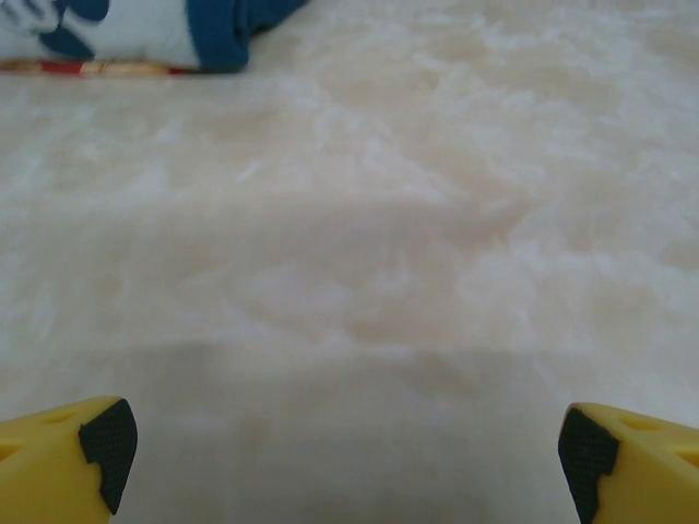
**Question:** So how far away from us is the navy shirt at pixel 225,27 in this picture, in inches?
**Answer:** It's 9.3 inches away.

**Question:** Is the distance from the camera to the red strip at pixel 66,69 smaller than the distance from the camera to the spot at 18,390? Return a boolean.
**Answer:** False

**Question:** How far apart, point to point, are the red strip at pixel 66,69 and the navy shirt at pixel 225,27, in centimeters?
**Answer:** It's about 11.6 centimeters.

